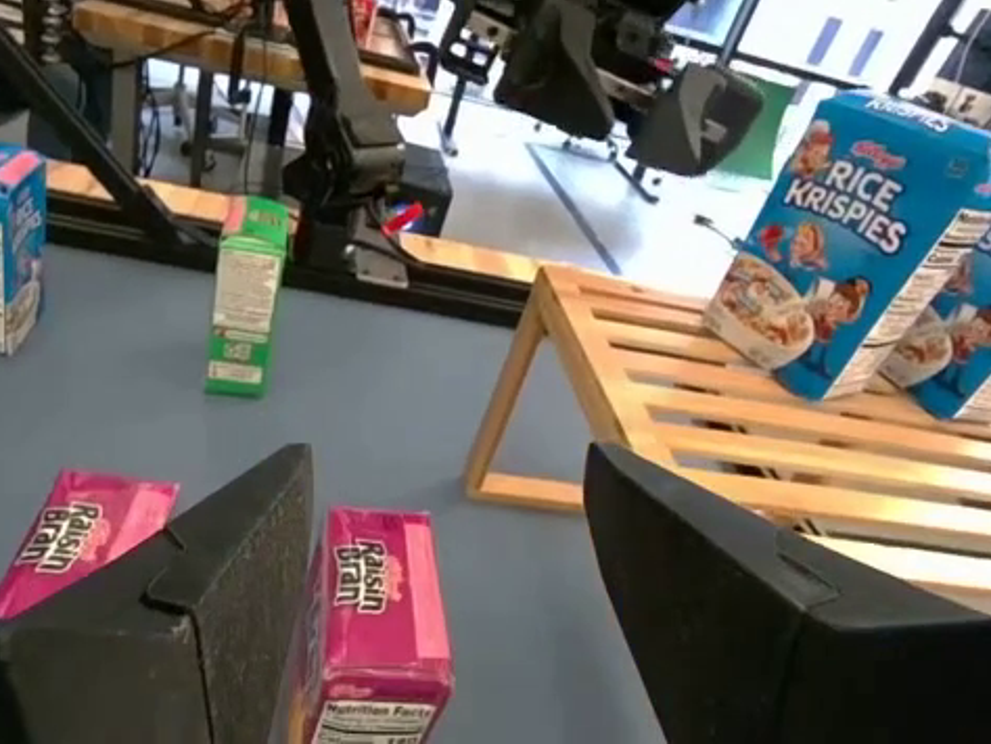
[INFO] range to the green cereal box near (254,235) from gripper tips: 34.9 cm
[INFO] gripper move toward the blue cereal box near (895,187): right: 19.3 cm; up: 3.0 cm; forward: 19.1 cm
[INFO] the pink Raisin Bran box near (105,510) vertical displacement from TCP boresight, wrist camera: down: 6.6 cm
[INFO] axial distance tip to the pink Raisin Bran box near (105,510): 9.9 cm
